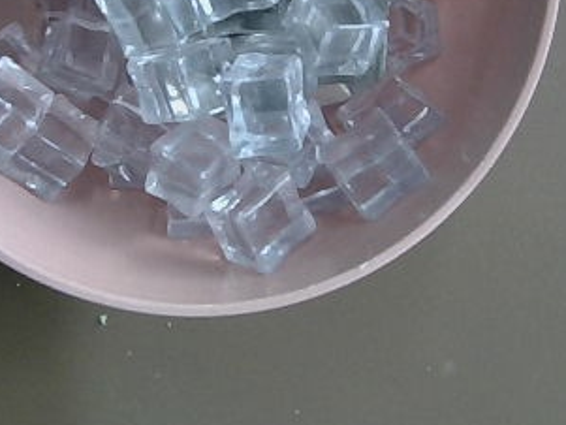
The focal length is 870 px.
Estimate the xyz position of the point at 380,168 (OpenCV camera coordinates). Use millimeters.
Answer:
(30, -14, 265)

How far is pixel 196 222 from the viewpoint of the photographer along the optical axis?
279mm

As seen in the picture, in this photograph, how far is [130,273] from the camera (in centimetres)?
26.0

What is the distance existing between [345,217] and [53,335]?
0.14 meters

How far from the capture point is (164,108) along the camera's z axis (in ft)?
0.82

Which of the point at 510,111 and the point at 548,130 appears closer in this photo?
the point at 510,111

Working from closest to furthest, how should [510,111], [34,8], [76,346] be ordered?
[510,111] → [34,8] → [76,346]

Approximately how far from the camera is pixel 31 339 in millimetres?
340

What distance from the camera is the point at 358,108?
269mm

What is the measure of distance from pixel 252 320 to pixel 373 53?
139mm

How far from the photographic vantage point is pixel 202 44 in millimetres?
244

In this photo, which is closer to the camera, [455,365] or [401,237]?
[401,237]

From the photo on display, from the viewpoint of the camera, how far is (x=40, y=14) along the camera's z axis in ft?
0.98

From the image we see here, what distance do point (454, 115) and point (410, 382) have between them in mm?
129

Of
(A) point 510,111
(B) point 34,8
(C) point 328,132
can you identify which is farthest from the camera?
(B) point 34,8

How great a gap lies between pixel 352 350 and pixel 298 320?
2.5cm

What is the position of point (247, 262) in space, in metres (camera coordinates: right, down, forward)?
(-0.011, 0.015, 0.264)

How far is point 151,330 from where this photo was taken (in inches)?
13.55

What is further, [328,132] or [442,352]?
[442,352]

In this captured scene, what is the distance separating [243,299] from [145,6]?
0.287ft

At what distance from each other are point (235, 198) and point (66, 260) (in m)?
0.05

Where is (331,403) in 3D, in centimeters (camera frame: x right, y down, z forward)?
(1.9, 7.5, 35.6)

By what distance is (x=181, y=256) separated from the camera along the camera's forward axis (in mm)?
276
